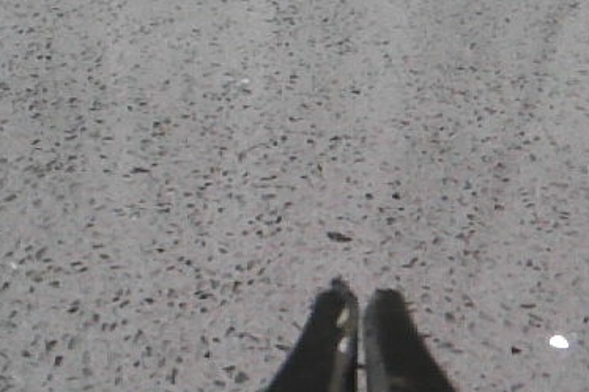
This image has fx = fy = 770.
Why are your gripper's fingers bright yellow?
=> My gripper's fingers aren't yellow; they look dark, nearly black.
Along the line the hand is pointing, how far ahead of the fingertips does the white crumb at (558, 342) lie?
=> Approximately 1.9 inches.
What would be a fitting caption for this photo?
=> Gripper over a speckled grey surface
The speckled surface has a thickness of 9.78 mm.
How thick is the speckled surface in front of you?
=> 9.78 mm
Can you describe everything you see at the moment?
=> I'm looking at a pale grey surface covered all over in small dark specks. My two dark gripper fingers reach in from the bottom, close together. There's a small bright white spot toward the lower right and a few fainter pale ones elsewhere.
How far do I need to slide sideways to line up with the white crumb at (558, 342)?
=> 1.8 inches right to line up with the white crumb at (558, 342).
